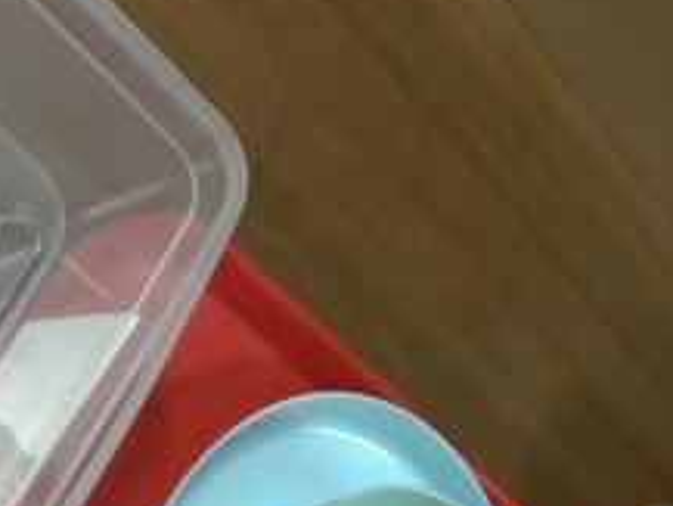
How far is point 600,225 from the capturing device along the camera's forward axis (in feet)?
1.793

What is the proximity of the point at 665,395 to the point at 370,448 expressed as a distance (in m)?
0.223

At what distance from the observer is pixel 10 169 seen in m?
0.319

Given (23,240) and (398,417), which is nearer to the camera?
(23,240)

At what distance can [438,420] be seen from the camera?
0.443 metres

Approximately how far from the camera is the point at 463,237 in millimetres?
476

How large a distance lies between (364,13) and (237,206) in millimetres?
227

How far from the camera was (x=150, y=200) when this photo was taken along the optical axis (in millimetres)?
284

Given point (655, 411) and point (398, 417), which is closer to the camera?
point (398, 417)

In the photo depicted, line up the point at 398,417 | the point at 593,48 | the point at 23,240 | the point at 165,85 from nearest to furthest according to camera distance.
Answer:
the point at 165,85
the point at 23,240
the point at 398,417
the point at 593,48

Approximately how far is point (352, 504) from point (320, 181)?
0.140m

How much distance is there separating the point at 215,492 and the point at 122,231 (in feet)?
0.359

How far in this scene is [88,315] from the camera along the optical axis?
0.265 meters

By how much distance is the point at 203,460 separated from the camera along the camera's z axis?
0.332 meters

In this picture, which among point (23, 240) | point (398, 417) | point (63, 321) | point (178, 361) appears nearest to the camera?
point (63, 321)

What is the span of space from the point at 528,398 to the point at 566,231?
93 mm

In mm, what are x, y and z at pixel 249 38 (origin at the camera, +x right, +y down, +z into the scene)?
(-37, -87, 413)

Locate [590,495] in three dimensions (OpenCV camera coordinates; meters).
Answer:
(0.119, 0.116, 0.502)

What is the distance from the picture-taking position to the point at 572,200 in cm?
53.6

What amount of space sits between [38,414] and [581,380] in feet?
1.085

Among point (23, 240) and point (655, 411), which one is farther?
point (655, 411)

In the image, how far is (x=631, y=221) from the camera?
0.566m

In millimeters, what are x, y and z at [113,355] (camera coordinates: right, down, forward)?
(-54, 25, 237)
